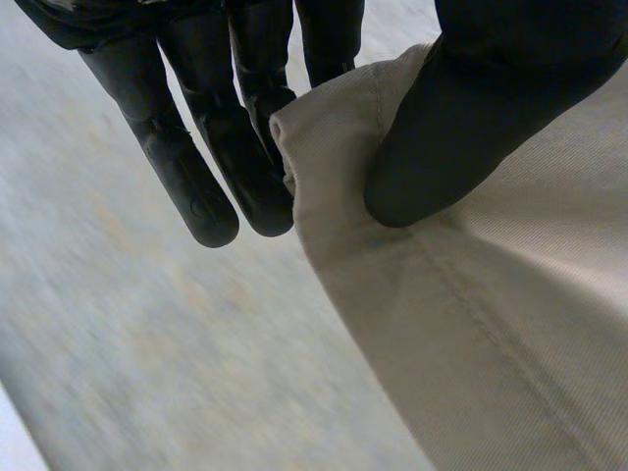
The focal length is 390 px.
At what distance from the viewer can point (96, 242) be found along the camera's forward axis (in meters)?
0.554

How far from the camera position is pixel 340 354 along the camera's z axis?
0.557 meters

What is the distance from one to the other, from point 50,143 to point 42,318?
258mm

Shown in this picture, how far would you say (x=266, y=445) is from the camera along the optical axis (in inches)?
20.73

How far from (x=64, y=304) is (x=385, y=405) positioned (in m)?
0.476

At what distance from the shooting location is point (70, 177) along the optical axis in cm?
56.7

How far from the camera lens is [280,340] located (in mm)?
552

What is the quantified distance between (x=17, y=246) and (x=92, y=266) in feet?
0.360

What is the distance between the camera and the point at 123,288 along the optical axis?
54.6 centimetres

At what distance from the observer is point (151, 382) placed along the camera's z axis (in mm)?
528

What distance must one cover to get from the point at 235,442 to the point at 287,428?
0.074 meters

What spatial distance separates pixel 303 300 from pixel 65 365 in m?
0.338

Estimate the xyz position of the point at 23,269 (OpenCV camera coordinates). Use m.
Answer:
(-0.412, 0.043, 0.539)

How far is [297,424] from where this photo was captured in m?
0.535

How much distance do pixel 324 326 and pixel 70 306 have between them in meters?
0.359

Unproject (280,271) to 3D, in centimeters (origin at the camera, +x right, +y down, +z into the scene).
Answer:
(-5.1, 4.8, 57.0)

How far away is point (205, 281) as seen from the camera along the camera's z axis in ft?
1.829

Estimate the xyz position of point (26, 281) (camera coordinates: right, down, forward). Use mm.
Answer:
(-406, 60, 536)
